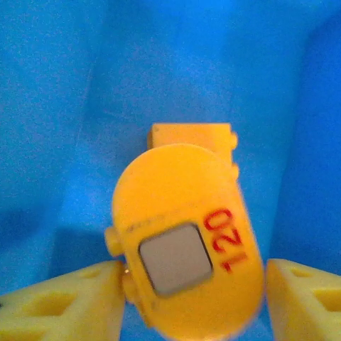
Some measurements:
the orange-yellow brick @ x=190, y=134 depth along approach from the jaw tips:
5.8 cm.
